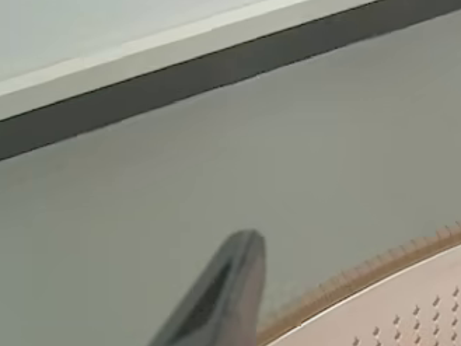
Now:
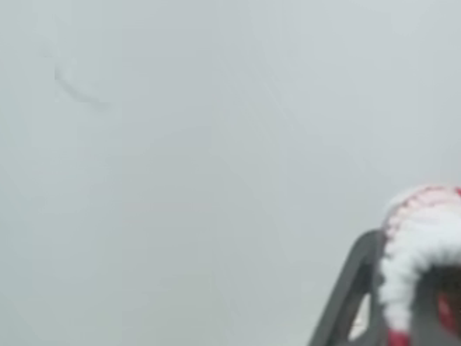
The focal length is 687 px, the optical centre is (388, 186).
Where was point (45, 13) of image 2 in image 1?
out of view
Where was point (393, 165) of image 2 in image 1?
out of view
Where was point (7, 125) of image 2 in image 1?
out of view
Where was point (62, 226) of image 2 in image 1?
out of view
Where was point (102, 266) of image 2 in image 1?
out of view
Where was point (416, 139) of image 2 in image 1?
out of view
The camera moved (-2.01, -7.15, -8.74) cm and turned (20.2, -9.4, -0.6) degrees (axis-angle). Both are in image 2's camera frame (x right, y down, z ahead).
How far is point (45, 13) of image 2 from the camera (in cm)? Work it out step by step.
Match in image 1: out of view, so can't triangulate
Depth ~ 41.7 cm
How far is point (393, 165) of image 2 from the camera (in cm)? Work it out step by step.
Match in image 1: out of view, so can't triangulate
Depth ~ 57.5 cm
